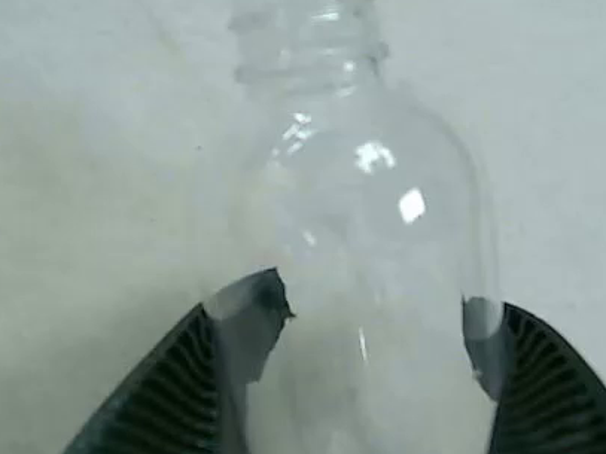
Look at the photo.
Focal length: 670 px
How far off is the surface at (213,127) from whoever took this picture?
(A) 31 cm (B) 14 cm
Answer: B
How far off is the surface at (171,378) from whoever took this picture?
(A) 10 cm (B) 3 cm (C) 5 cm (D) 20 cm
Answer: A
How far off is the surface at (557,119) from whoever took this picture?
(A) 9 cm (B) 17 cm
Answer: B
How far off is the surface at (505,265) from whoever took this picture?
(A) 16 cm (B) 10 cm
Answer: A
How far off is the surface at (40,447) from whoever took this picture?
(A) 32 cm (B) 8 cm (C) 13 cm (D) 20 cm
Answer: C
